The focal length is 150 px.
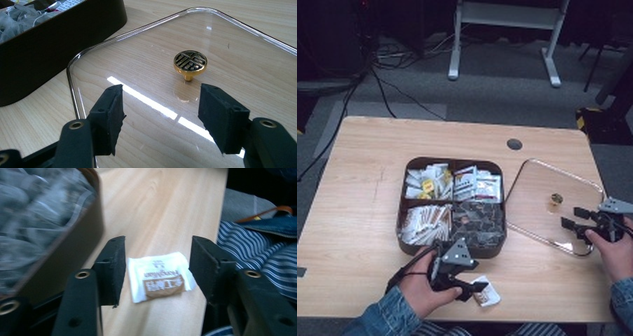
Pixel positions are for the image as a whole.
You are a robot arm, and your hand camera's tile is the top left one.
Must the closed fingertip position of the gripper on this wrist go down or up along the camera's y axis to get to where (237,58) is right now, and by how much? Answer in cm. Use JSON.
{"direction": "up", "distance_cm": 3.8}

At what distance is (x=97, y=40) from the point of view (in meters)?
0.24

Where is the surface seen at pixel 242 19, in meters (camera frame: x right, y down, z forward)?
(0.147, -0.101, 0.237)

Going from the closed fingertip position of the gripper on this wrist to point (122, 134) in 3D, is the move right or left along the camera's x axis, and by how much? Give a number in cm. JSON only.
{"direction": "left", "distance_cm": 3.3}

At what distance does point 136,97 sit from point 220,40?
142mm

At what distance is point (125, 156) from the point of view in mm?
129

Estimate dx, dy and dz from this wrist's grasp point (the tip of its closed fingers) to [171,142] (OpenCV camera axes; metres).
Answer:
(0.012, 0.044, 0.019)

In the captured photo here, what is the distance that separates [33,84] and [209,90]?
204 mm

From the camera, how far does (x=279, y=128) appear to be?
0.06 meters

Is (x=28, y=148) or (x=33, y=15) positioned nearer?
(x=28, y=148)

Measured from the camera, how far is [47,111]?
0.17 m

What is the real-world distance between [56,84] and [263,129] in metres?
0.21

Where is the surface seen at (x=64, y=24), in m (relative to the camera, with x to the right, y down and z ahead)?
(-0.103, -0.074, 0.187)

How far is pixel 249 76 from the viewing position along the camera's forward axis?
6.54 inches

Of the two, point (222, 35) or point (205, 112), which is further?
point (222, 35)

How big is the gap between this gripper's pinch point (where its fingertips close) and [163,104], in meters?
0.05

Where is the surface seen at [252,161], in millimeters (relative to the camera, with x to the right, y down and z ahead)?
(43, 32, 63)

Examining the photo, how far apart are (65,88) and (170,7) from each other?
0.772ft

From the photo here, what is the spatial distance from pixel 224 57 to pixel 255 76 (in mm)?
40

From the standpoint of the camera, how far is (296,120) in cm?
13.1

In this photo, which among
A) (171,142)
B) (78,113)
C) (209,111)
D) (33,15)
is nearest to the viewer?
(209,111)

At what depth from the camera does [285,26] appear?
21.4 centimetres

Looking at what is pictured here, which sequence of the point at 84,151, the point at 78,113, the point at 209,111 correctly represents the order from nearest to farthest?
the point at 84,151 < the point at 209,111 < the point at 78,113

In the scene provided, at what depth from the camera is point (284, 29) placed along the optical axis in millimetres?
210

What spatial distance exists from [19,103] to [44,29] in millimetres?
93

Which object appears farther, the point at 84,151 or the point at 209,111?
the point at 209,111

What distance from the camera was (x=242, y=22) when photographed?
22.9cm
